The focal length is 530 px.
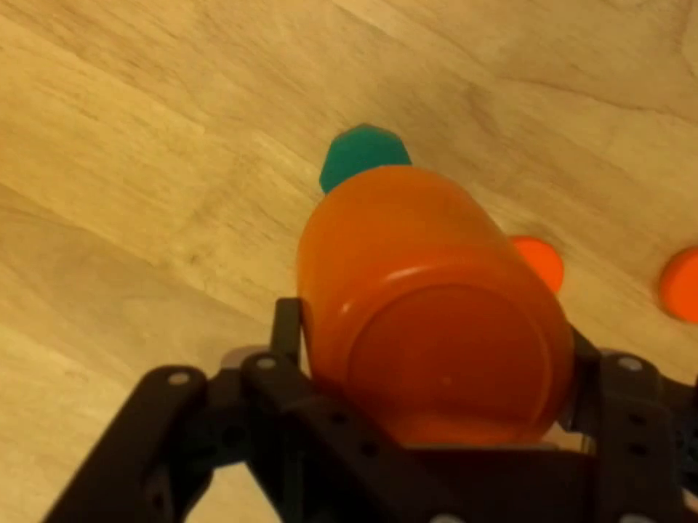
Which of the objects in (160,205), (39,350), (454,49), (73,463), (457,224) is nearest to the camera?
(457,224)

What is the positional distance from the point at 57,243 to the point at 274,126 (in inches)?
5.19

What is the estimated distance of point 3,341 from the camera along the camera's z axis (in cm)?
28.9

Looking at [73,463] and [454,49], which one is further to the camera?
[73,463]

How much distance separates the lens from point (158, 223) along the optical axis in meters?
0.265

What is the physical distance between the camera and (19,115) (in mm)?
251

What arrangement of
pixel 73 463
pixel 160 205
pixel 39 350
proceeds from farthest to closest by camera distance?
pixel 73 463, pixel 39 350, pixel 160 205

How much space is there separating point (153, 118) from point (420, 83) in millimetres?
126

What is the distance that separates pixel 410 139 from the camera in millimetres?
249

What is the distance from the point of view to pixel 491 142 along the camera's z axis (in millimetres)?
249

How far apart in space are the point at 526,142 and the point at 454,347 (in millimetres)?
156

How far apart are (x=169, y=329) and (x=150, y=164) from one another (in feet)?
0.291

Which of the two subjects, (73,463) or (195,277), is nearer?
(195,277)

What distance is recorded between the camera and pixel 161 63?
24.2cm

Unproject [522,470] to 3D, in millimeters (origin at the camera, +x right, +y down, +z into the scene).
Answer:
(29, 35, 93)

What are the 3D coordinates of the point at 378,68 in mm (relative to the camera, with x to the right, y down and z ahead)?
(13, -86, 240)

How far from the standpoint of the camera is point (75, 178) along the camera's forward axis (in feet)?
0.851

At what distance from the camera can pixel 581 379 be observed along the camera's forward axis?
5.28 inches

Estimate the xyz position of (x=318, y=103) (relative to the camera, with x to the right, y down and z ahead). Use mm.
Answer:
(-14, -73, 245)

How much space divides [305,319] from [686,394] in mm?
88

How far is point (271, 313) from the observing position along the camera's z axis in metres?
0.278

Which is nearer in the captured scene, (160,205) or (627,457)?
(627,457)

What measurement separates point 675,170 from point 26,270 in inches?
12.71
